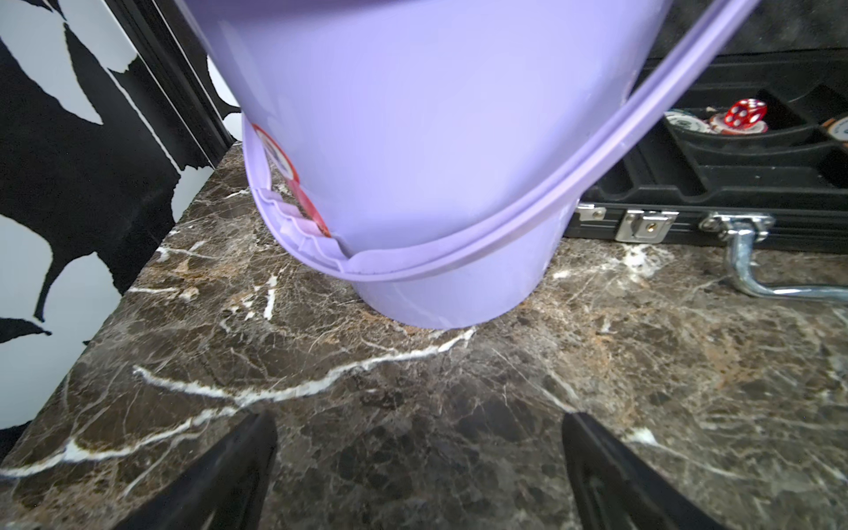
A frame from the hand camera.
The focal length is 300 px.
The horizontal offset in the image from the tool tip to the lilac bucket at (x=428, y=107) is 0.3 cm right.
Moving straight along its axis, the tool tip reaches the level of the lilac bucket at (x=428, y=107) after 2.1 cm.
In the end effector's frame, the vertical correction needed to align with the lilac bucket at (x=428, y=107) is 8.6 cm up.
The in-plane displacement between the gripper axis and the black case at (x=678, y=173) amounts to 19.9 cm right and 3.9 cm up.
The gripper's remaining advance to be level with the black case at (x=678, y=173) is 16.5 cm.
